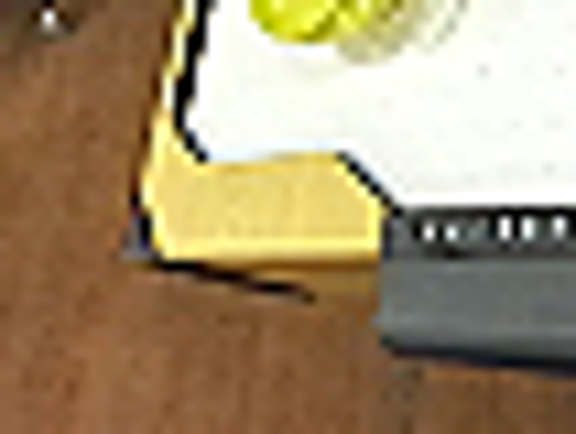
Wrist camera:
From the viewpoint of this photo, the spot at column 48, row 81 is 3.19 m away.
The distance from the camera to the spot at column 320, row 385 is 1.77 m.
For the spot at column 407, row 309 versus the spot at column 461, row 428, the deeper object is the spot at column 461, row 428.
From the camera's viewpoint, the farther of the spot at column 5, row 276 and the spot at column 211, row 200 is the spot at column 5, row 276.
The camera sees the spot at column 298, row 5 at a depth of 0.62 m.
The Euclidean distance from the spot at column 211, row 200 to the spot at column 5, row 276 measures 2.48 m.
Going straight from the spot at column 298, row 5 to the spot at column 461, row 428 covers 1.00 m.
